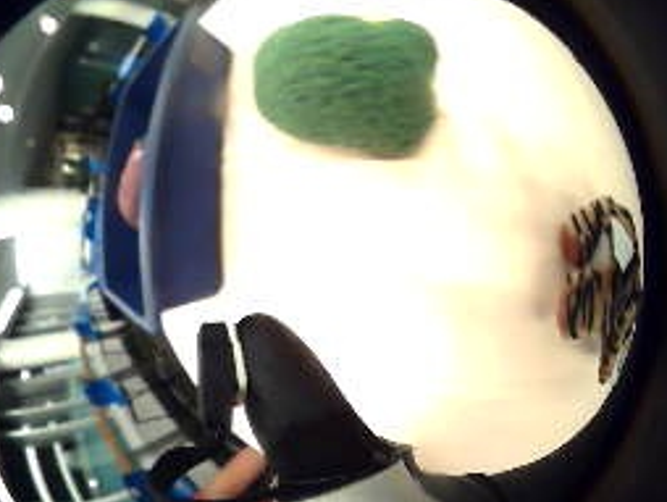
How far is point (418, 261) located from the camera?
0.472ft

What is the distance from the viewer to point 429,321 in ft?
0.467

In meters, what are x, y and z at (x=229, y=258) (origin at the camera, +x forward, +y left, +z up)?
(0.203, 0.111, -0.010)

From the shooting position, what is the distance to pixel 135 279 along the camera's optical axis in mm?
214

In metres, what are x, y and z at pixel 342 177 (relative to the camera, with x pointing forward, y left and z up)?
(0.160, -0.009, 0.057)

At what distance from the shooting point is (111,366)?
4.490 feet

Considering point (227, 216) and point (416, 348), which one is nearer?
point (416, 348)

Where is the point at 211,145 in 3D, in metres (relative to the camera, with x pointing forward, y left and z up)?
(0.182, 0.129, 0.122)

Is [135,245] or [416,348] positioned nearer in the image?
[416,348]

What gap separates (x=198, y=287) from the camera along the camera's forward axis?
172 millimetres

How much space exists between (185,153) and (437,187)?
0.716 ft

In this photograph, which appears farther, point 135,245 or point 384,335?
point 135,245

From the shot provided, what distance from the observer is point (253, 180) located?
0.190 meters

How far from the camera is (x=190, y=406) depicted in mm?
1342

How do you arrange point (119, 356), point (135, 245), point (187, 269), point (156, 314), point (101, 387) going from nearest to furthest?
1. point (156, 314)
2. point (187, 269)
3. point (135, 245)
4. point (101, 387)
5. point (119, 356)

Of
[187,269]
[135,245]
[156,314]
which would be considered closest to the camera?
[156,314]

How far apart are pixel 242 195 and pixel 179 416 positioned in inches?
91.31

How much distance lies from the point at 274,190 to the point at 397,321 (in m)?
0.152

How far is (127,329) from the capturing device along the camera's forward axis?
6.398 feet

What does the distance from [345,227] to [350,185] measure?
0.032 m

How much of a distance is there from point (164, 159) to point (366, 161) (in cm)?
17.3

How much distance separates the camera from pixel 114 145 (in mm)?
174

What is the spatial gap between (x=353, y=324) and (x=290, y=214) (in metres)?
0.106
